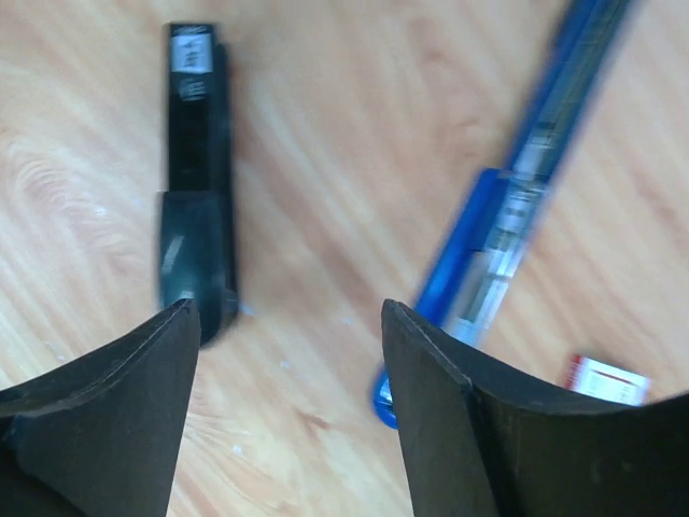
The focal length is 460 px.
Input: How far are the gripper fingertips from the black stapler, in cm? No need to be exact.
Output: 5
